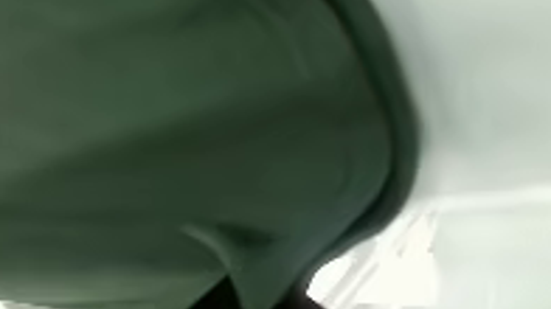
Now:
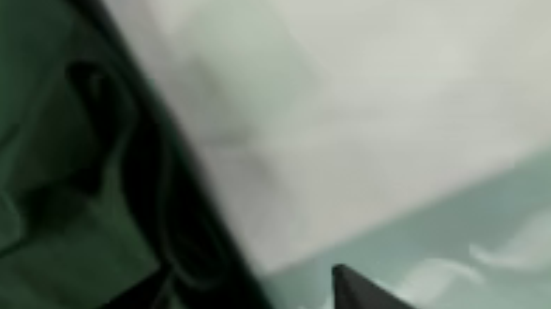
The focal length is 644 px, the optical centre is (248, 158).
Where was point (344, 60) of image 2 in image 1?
out of view
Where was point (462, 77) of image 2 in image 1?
out of view
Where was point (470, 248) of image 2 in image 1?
out of view
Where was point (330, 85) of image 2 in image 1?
out of view
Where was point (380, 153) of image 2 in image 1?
out of view
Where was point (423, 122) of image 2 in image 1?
out of view
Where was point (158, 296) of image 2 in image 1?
on the gripper
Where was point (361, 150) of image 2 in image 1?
out of view
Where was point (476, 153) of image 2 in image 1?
out of view
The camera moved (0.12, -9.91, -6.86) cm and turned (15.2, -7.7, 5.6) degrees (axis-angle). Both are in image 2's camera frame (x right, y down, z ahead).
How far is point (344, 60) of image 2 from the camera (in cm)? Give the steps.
Same point in image 1: out of view, so can't triangulate
Estimated depth ≈ 18.6 cm
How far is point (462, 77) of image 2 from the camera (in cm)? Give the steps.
Same point in image 1: out of view, so can't triangulate
Estimated depth ≈ 16.5 cm
